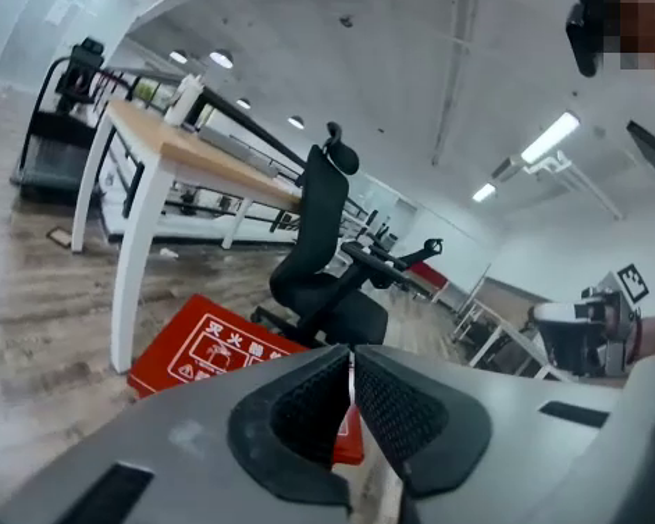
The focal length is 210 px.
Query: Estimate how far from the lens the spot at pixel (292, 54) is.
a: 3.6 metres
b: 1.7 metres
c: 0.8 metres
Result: a: 3.6 metres
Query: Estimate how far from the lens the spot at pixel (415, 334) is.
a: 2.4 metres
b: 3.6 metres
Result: a: 2.4 metres
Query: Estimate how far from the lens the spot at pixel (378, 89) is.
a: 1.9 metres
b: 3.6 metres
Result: b: 3.6 metres
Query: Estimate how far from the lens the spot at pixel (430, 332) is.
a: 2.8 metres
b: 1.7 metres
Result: a: 2.8 metres
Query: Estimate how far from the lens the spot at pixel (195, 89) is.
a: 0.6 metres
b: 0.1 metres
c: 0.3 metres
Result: a: 0.6 metres
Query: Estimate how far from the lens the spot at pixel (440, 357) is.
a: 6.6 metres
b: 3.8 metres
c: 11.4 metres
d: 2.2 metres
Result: d: 2.2 metres
